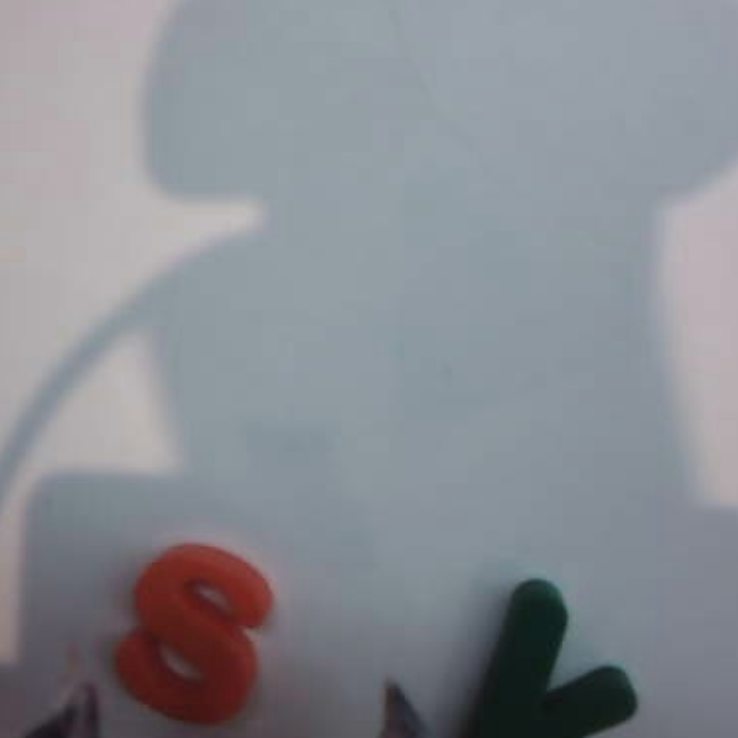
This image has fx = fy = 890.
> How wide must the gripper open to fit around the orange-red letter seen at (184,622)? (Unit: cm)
1.6 cm
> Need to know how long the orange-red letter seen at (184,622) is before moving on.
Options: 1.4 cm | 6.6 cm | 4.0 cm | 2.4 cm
2.4 cm
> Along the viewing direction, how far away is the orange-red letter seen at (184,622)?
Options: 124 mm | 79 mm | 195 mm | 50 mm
124 mm
